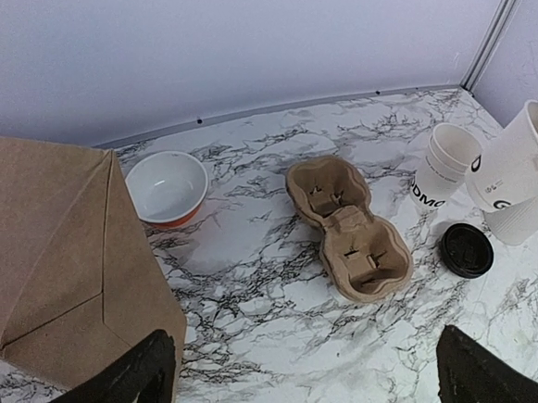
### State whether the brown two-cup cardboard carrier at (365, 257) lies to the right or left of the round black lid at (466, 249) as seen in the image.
left

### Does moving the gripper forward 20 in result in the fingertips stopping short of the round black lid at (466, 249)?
no

